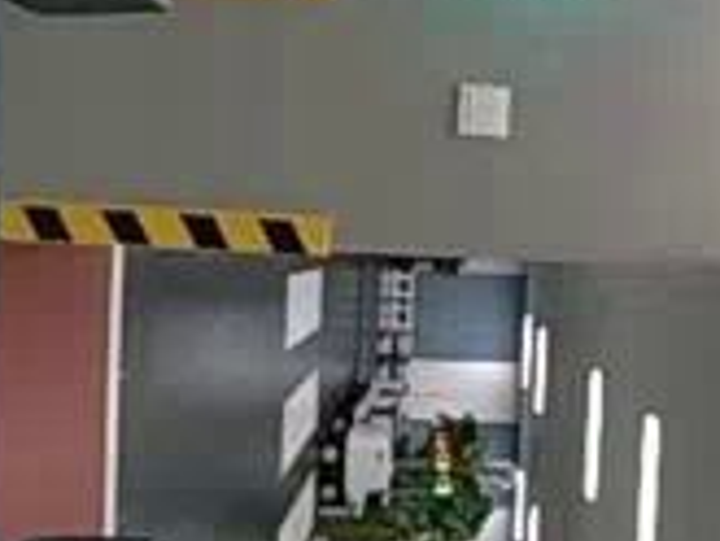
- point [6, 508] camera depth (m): 3.01
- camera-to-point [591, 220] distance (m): 2.24
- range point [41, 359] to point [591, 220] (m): 1.73
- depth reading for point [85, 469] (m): 3.03
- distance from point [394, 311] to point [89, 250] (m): 4.67
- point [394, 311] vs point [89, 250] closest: point [89, 250]
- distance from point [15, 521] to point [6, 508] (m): 0.05
